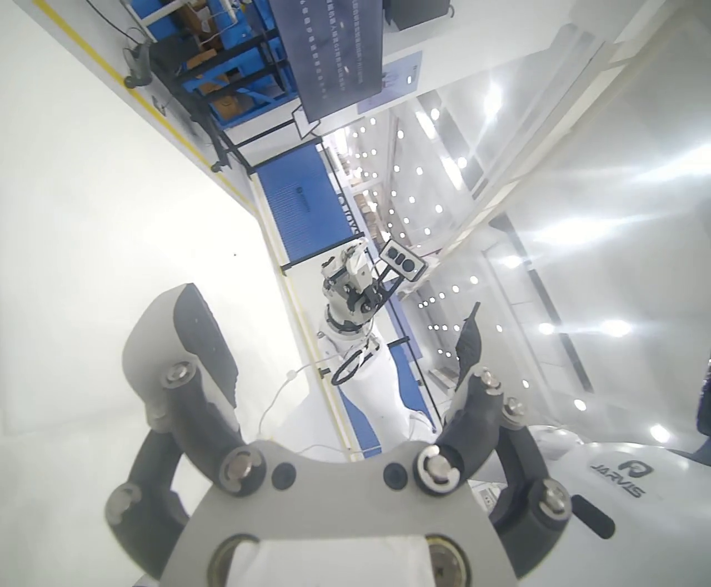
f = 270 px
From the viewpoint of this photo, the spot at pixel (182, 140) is 2.1 meters away.
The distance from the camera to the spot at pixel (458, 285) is 7.1 meters.
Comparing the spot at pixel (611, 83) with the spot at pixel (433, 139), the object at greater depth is the spot at pixel (433, 139).
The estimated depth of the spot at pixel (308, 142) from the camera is 3.7 meters.
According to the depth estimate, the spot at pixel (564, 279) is 4.6 meters from the camera.
